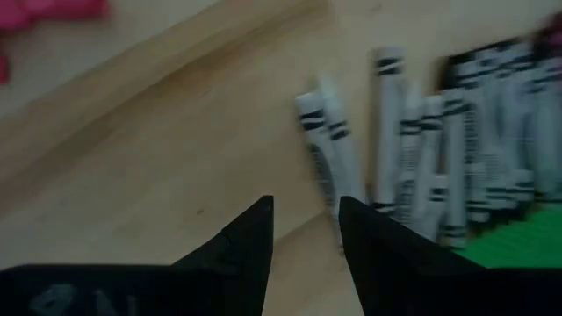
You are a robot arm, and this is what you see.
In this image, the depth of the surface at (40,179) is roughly 10 centimeters.
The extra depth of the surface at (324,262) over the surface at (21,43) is 4 centimeters.
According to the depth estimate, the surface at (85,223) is 10 centimeters from the camera.
